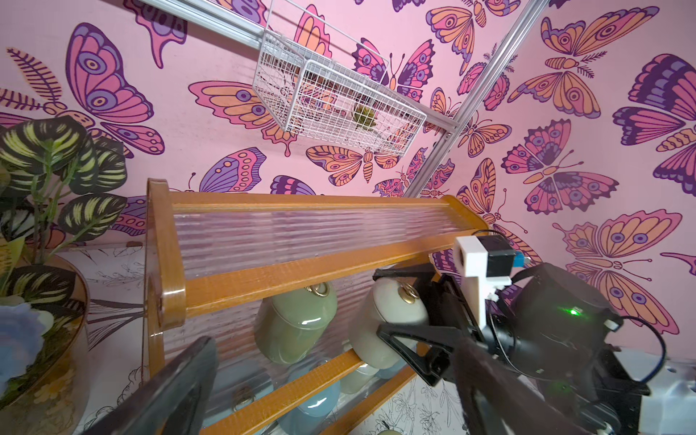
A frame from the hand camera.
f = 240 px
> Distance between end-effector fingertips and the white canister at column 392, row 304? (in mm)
Close to 192 mm.
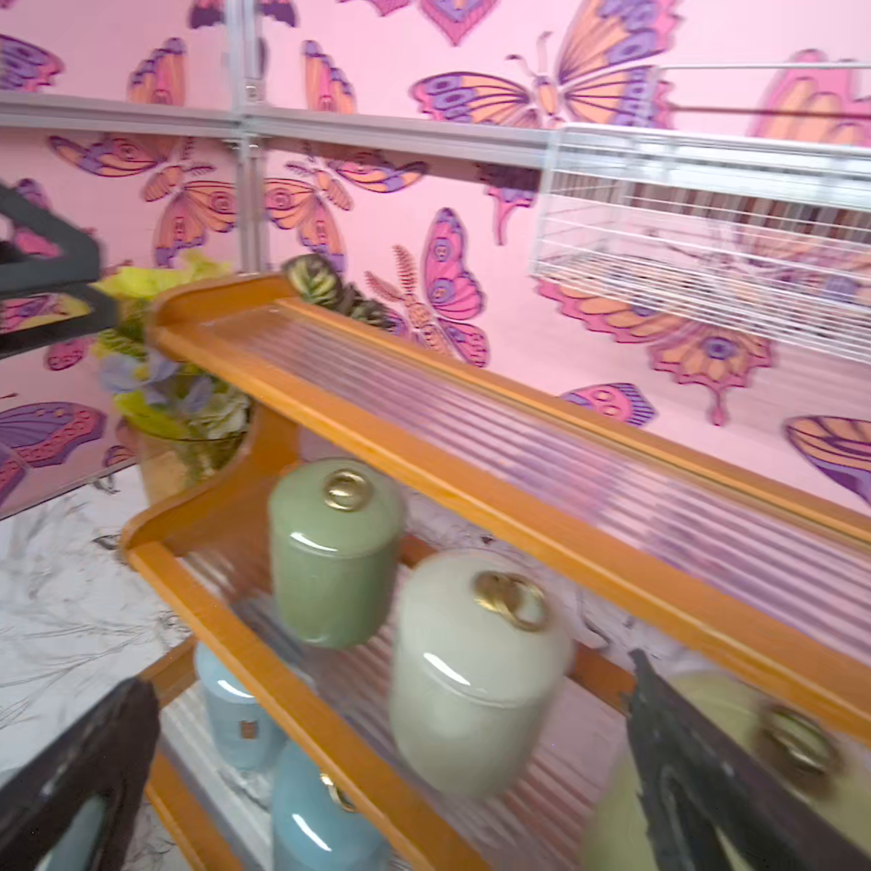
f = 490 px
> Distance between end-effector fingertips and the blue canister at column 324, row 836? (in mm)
Close to 223 mm.
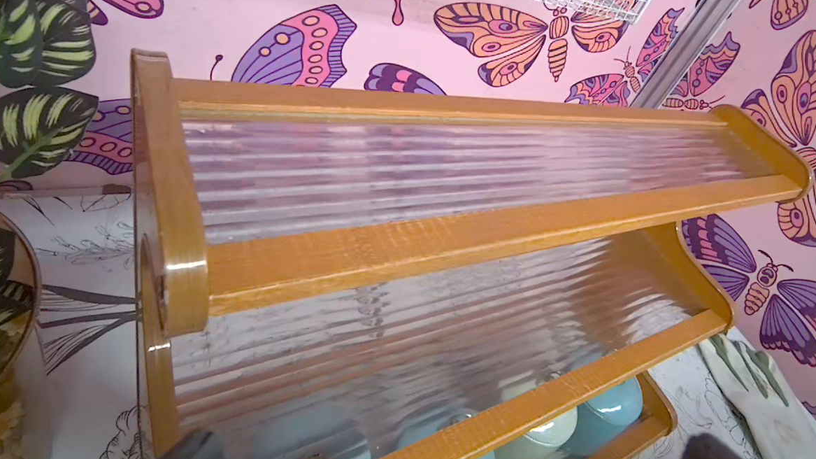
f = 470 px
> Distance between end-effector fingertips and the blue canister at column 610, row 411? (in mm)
Close to 372 mm.
